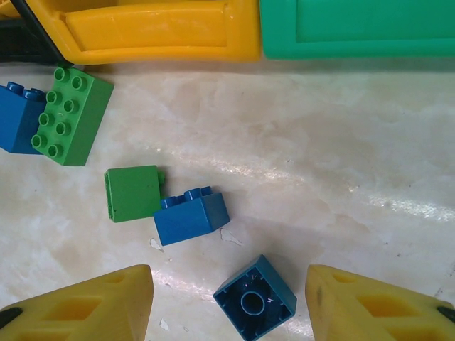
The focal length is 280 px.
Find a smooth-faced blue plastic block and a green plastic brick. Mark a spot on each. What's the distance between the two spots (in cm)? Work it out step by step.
Smooth-faced blue plastic block: at (257, 300), depth ≈ 15.3 cm
Green plastic brick: at (78, 97), depth ≈ 18.3 cm
Difference across the image ≈ 16.5 cm
Depth difference = 18.3 - 15.3 = 3.0 cm
Distance = sqrt(difference across the image^2 + depth difference^2) = sqrt(16.5^2 + 3.0^2) = 16.8 cm
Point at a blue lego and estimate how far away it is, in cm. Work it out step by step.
Pixel: (21, 104)
Opposite edges: (23, 87), (23, 153)
Span in pixels = 153 - 87 = 66 px
Physical span ≈ 4.6 cm
Distance from the camera = focal length * physical span / span in pixels = 280 * 4.6 / 66 = 19.5 cm
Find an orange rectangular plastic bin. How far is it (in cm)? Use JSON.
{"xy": [92, 31], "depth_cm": 15.1}
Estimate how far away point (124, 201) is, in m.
0.16
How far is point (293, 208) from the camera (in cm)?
16.2
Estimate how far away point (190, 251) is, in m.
0.18
